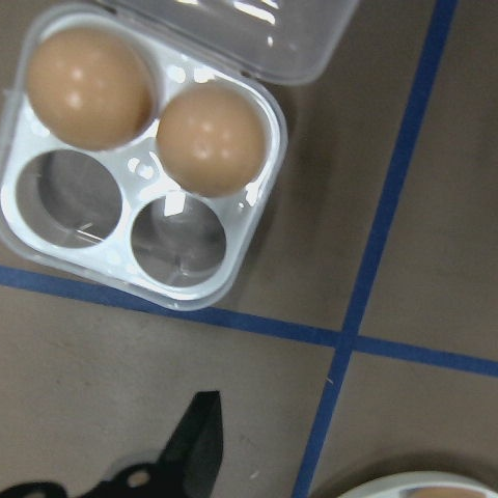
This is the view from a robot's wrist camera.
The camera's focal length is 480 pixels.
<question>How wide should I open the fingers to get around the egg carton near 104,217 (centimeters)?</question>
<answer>12.3</answer>
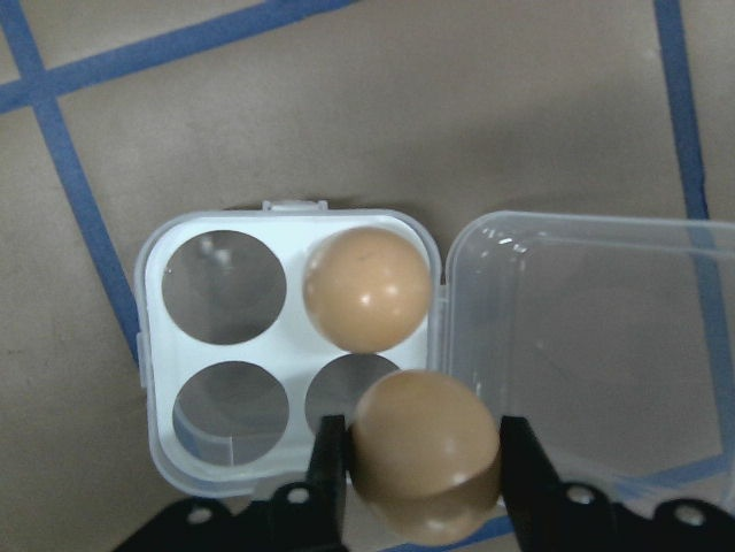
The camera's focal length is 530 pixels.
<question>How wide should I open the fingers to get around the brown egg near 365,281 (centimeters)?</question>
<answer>4.1</answer>
